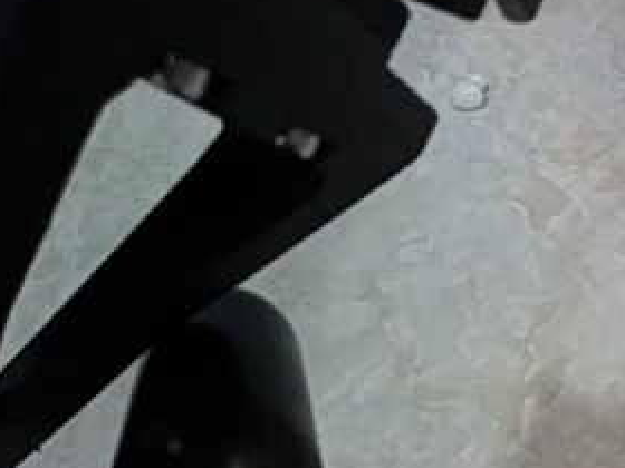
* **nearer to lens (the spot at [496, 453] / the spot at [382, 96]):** the spot at [382, 96]
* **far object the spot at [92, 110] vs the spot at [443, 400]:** the spot at [443, 400]
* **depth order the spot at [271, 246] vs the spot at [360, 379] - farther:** the spot at [360, 379]
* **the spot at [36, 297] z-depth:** 509 millimeters
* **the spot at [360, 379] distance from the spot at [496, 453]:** 83 millimeters
